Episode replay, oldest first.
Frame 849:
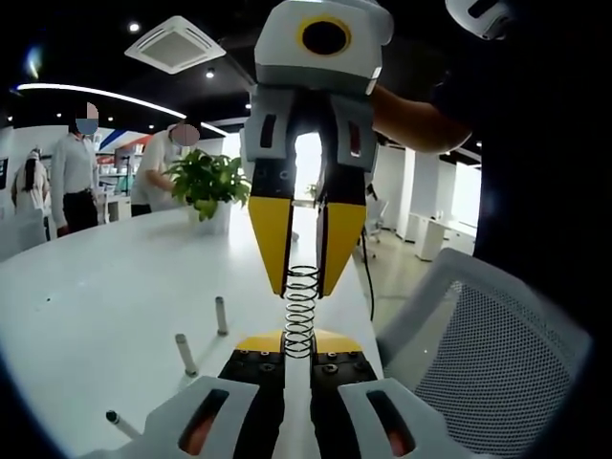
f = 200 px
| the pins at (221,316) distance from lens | 24 cm |
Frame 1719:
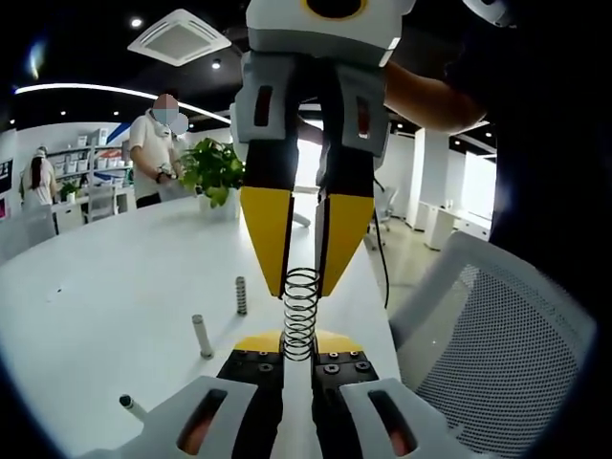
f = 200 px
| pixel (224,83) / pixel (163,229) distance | 423 cm |
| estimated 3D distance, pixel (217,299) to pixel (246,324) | 7 cm |
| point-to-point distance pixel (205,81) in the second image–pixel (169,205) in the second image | 370 cm |
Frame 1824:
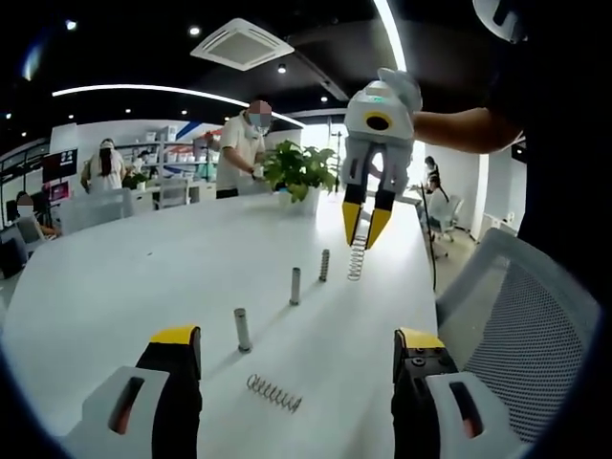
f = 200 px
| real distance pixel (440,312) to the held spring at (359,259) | 22 cm |
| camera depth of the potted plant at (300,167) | 80 cm |
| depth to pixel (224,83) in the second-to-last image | 311 cm |
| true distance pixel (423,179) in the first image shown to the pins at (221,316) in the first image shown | 504 cm |
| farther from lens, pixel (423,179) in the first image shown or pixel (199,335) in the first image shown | pixel (423,179) in the first image shown |
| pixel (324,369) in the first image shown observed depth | 7 cm |
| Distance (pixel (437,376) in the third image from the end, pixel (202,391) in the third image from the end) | 24 cm |
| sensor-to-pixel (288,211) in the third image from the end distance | 9 cm |
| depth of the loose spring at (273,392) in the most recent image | 15 cm |
